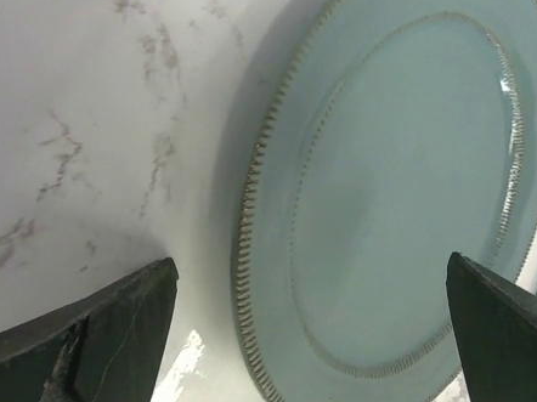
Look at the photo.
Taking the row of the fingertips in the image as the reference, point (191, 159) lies above it.
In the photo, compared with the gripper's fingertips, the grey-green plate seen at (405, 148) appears higher.
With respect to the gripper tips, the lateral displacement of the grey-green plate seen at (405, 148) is 43 mm right.
